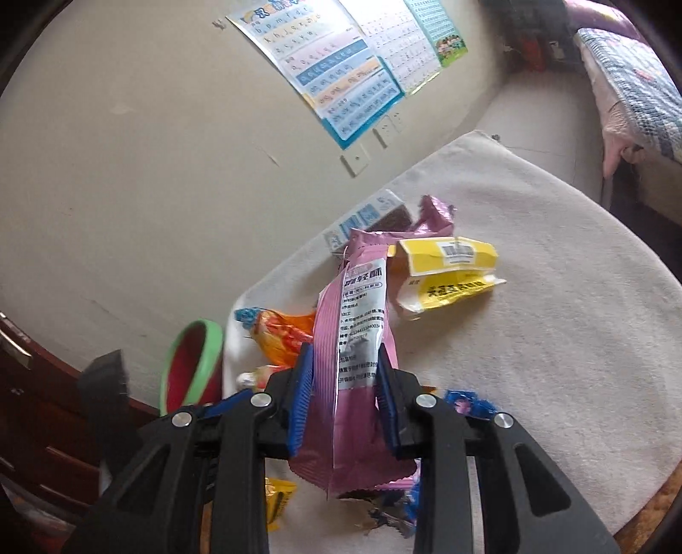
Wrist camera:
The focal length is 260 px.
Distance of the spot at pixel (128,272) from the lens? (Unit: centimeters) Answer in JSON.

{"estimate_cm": 49.4}

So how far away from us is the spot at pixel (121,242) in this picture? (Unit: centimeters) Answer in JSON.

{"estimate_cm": 46.0}

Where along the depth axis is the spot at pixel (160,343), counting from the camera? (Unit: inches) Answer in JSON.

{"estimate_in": 23.8}

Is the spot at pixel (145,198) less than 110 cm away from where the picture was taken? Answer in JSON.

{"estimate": true}

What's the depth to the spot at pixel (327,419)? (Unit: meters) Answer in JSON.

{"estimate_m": 0.096}

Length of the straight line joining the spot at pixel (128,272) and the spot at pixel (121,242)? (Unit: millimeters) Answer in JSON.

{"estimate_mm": 79}

